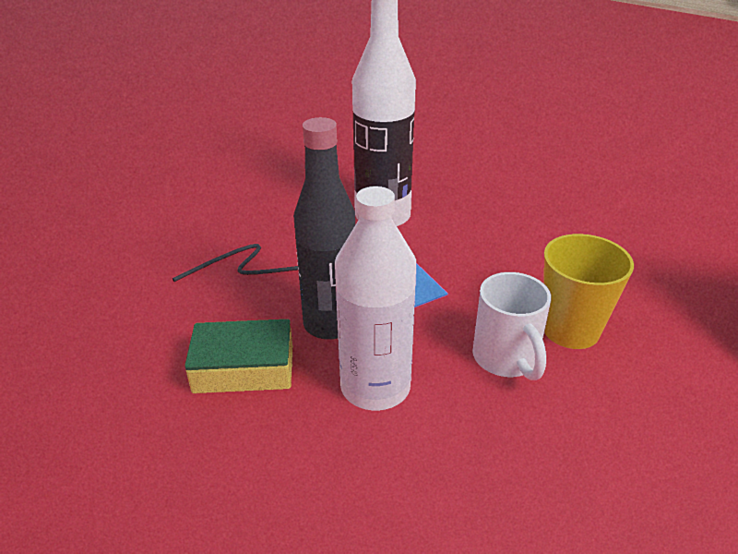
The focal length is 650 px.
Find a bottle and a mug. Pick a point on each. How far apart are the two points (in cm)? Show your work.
Bottle: pixel (375, 306), depth ~ 54.0 cm
Mug: pixel (512, 331), depth ~ 61.6 cm
Difference in the image plane ~ 13.2 cm
Depth difference = 61.6 - 54.0 = 7.6 cm
Total distance = sqrt(difference in the image plane**2 + depth difference**2) = sqrt(13.2**2 + 7.6**2) = 15.2 cm
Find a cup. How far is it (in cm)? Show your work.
Location: (580, 299)
Opposite edges: (588, 234), (588, 346)
Size in pixels = 346 - 234 = 112 px
Physical size ~ 11.6 cm
Depth = focal length * physical size / size in pixels = 650 * 11.6 / 112 = 67.3 cm
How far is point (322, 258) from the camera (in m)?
0.631
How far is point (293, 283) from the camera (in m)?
0.774
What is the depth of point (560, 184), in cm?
95.5
